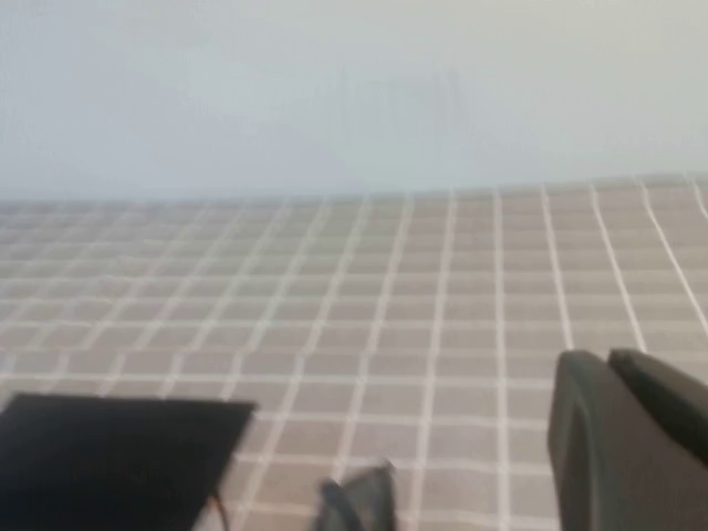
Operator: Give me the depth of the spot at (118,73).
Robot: roughly 72 centimetres
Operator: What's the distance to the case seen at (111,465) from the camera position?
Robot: roughly 40 centimetres
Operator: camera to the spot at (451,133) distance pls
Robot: roughly 70 centimetres
